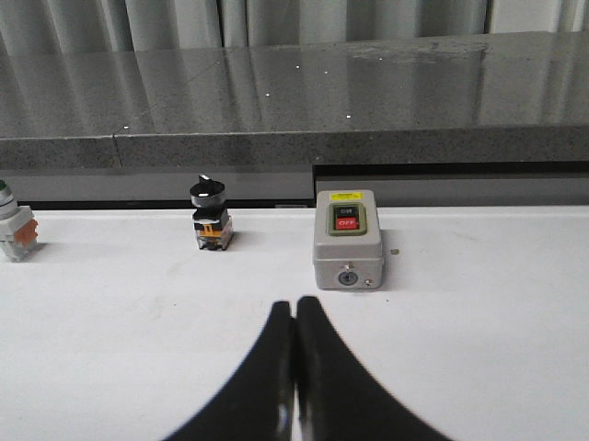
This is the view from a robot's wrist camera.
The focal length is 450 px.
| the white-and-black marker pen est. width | White-and-black marker pen not found |
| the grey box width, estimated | 5.6 cm |
